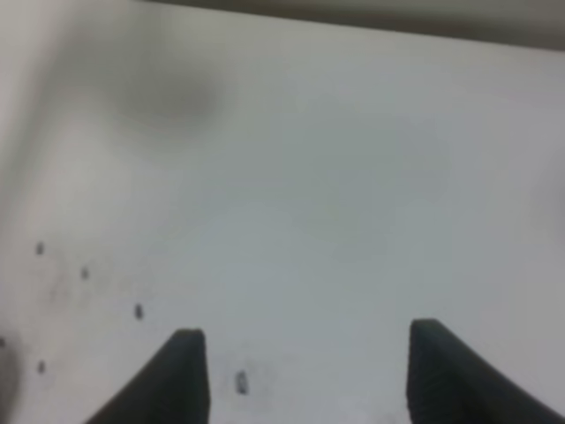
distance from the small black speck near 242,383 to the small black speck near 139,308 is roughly 10.2 cm
